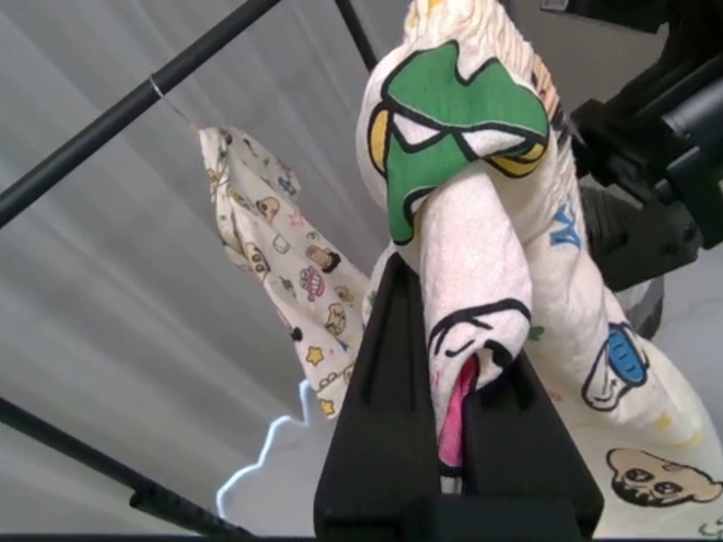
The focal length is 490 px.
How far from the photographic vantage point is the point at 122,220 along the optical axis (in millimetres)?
1148

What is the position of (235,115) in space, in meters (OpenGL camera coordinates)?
(-0.316, 0.396, -1.251)

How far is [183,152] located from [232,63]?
0.830ft

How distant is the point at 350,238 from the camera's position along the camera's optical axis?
1613 millimetres

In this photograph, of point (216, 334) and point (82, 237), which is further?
point (216, 334)

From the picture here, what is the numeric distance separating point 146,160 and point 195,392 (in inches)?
25.01

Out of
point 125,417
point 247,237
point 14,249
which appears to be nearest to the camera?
point 247,237

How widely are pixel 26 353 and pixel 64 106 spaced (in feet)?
1.731

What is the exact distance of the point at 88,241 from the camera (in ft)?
3.639

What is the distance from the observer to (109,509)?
1.260m

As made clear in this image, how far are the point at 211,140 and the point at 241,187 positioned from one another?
3.26 inches

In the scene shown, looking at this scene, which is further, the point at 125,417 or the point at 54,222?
the point at 125,417

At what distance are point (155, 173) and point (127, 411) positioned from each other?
59.9 centimetres

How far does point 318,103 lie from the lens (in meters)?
1.418

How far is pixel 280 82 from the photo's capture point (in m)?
1.320

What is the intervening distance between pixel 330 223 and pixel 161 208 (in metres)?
0.513

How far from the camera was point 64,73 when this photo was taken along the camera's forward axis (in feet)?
3.248

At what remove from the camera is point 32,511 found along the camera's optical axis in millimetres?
1129

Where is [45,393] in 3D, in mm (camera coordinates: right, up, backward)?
(-702, -274, -1111)

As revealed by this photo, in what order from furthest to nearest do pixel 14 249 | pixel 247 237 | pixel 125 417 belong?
pixel 125 417 > pixel 14 249 > pixel 247 237

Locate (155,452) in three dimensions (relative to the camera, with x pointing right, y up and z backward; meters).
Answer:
(-0.549, -0.487, -1.325)

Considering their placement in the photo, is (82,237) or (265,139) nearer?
(82,237)

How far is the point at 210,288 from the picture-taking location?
1334mm
